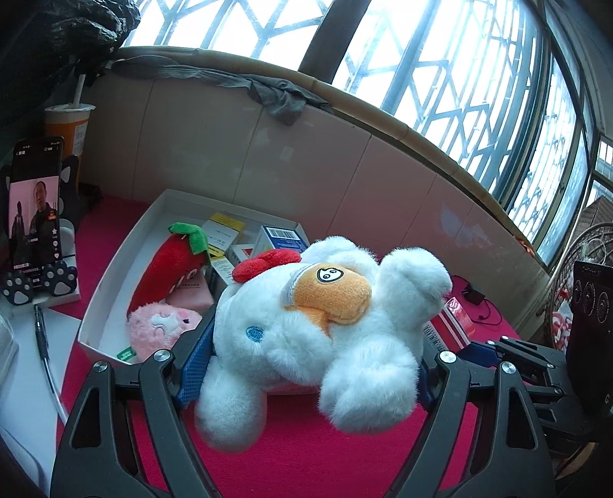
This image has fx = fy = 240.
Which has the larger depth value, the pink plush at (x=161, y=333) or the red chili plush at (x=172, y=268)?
The red chili plush, I'd say.
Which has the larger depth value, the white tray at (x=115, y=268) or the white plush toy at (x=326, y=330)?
The white tray, I'd say.
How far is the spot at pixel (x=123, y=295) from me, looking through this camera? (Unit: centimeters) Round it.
20 cm from the camera.
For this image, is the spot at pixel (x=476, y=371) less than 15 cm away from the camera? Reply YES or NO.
YES
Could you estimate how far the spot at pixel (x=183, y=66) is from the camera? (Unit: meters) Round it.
0.25 m or so.
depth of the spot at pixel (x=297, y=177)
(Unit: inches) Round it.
16 in.
